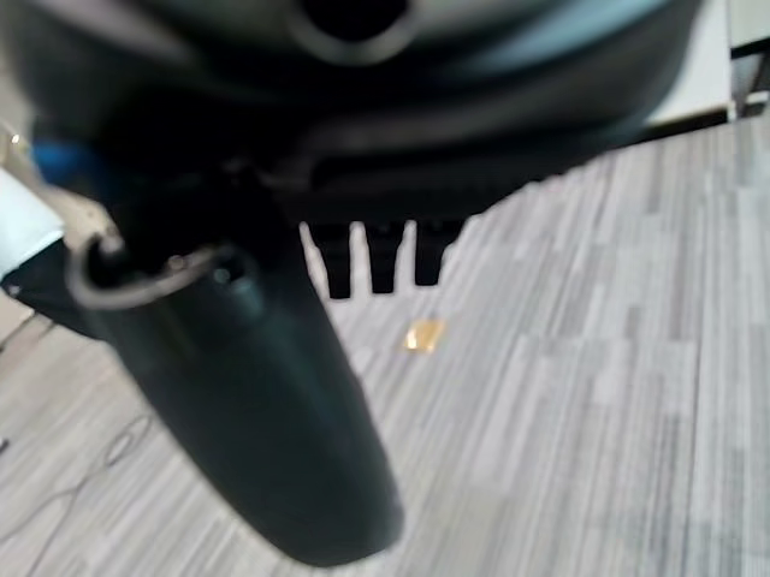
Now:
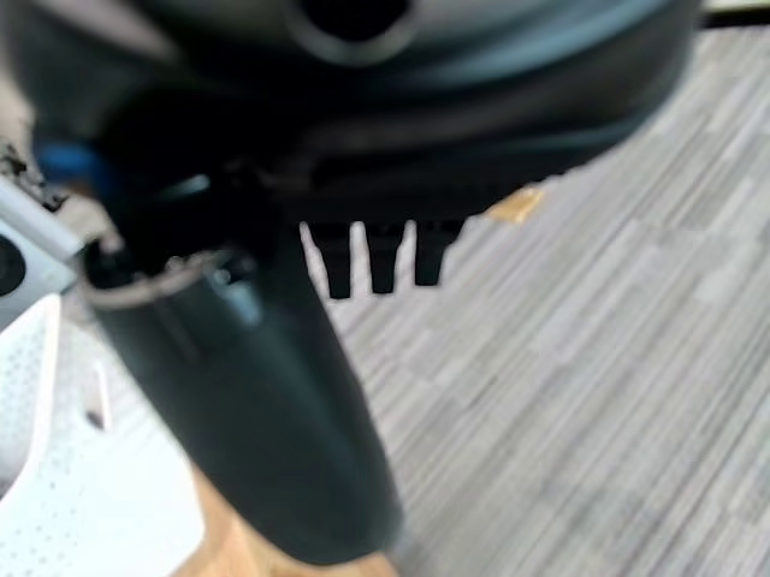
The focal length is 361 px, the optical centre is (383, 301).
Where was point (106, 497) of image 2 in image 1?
out of view
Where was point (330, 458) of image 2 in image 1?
on the gripper
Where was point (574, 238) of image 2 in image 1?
[480, 361]
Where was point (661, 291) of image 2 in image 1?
[565, 402]
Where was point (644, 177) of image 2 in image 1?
[520, 295]
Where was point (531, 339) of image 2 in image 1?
[468, 481]
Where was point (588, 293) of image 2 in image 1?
[507, 417]
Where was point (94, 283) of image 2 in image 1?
on the gripper
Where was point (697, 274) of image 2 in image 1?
[589, 379]
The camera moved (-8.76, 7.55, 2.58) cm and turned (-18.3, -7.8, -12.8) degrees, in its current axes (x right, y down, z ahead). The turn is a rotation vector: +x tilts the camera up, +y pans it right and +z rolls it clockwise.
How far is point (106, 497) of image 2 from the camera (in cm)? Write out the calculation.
In image 1: out of view, so can't triangulate
Depth ≈ 23.3 cm
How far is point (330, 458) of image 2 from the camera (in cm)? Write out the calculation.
In image 1: it moves with the camera, so can't triangulate
Depth ≈ 9.0 cm
